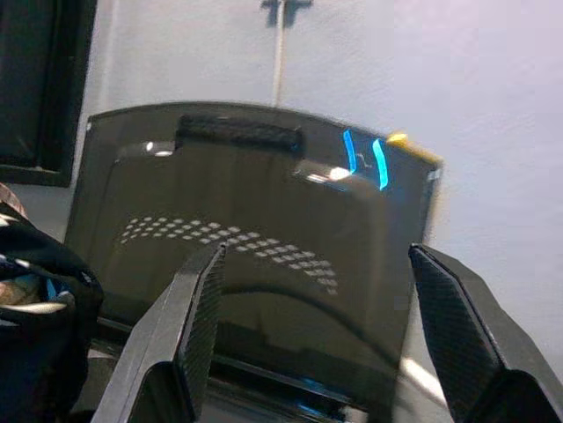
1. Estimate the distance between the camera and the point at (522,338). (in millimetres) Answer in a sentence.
Along the camera's viewing axis, the point at (522,338) is 73 mm out.
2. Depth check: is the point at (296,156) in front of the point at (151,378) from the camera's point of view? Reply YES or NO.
NO
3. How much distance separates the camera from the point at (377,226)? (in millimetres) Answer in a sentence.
The z-distance from the camera to the point at (377,226) is 384 mm.
